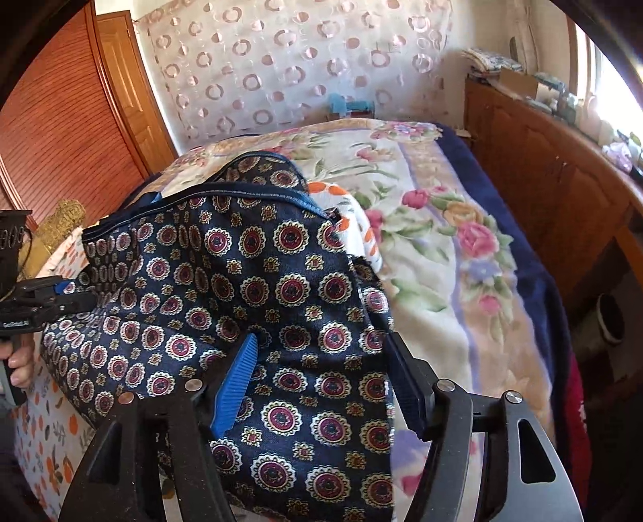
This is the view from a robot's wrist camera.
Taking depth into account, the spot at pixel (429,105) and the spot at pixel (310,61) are 0.91 m apart.
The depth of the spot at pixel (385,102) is 1.44 m.
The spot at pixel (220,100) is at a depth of 1.48 m.
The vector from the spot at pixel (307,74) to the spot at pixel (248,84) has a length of 0.44 m.
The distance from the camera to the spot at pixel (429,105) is 1.39 m.
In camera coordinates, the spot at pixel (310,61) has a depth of 1.26 m.
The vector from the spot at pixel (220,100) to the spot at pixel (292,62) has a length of 0.64 m.
